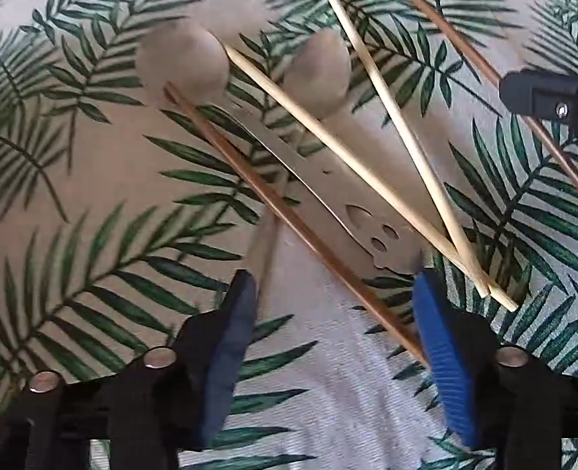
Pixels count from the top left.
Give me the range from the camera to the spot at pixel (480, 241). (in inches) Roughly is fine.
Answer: Close to 6 inches.
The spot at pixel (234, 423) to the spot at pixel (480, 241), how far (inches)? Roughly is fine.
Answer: That's roughly 4 inches.
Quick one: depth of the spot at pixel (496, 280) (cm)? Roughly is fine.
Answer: Looks like 14 centimeters.
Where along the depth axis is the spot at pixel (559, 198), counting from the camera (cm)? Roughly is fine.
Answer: Its depth is about 15 centimeters.
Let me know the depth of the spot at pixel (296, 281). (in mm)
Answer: I'd estimate 146 millimeters.
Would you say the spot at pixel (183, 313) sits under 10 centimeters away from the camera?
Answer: no
